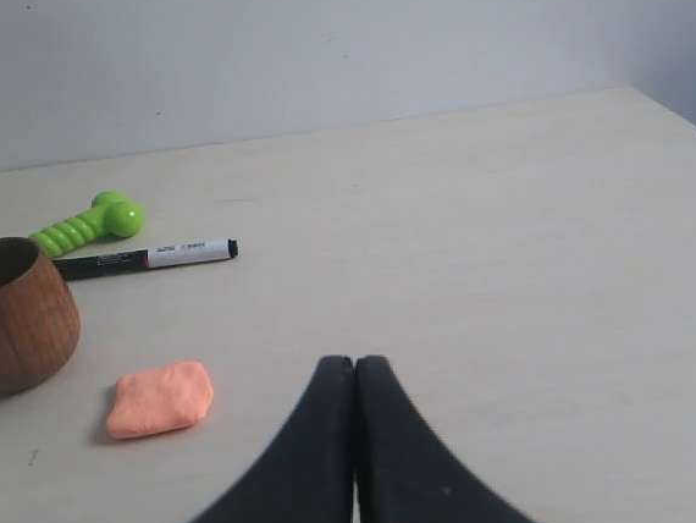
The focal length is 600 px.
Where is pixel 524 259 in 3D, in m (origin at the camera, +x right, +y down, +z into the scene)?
(0.133, -0.002, 0.454)

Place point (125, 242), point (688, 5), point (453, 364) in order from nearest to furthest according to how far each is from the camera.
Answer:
point (453, 364)
point (125, 242)
point (688, 5)

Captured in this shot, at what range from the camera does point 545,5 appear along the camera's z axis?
25.08 inches

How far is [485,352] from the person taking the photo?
379 mm

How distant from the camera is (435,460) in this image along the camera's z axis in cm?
8.1

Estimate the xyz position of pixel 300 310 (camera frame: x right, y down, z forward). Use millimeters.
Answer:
(-33, 35, 426)

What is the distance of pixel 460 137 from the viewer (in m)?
0.642

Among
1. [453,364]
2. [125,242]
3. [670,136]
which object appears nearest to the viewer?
[453,364]

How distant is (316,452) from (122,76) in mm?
633

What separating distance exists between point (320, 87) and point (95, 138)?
0.256 metres

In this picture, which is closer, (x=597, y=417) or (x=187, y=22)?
(x=597, y=417)

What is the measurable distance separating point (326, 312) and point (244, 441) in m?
0.114

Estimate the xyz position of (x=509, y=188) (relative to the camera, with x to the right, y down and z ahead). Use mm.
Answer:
(146, -66, 543)

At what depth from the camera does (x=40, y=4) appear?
1.895ft

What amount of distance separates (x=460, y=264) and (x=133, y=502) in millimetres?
268

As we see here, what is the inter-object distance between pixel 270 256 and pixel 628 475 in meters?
0.292

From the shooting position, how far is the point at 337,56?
2.107ft

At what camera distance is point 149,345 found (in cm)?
41.0

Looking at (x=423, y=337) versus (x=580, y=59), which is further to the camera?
(x=580, y=59)

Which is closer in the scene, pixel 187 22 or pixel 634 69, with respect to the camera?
pixel 187 22

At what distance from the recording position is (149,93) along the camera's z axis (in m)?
0.643

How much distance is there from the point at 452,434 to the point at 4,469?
245 mm

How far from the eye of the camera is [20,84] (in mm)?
621
